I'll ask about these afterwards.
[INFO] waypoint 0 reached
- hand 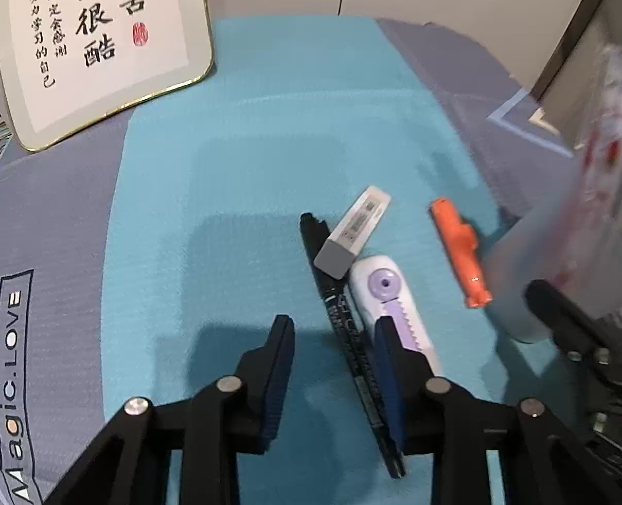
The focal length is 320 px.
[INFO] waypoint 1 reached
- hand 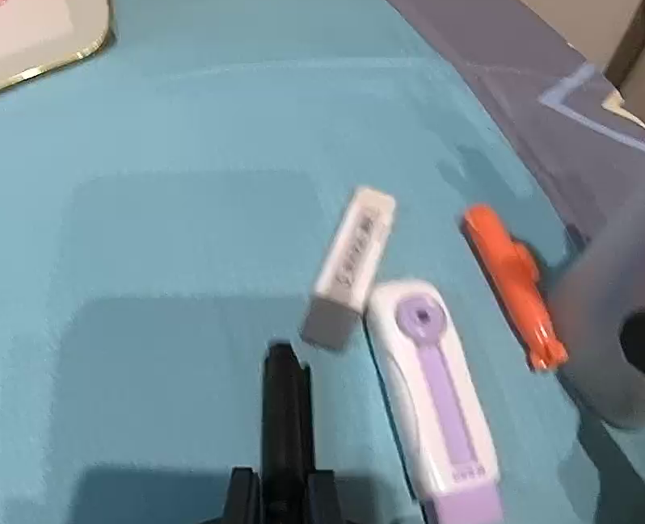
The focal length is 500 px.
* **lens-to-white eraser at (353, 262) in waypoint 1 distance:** 16 cm.
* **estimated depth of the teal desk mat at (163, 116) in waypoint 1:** 21 cm.
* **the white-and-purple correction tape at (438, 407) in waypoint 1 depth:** 13 cm.
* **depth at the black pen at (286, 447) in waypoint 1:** 12 cm.
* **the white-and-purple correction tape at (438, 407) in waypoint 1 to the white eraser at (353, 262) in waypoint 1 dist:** 5 cm.
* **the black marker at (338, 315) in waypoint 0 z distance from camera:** 14 cm.
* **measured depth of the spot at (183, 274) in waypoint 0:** 15 cm.
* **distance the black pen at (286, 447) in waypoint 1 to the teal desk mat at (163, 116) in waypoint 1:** 16 cm.
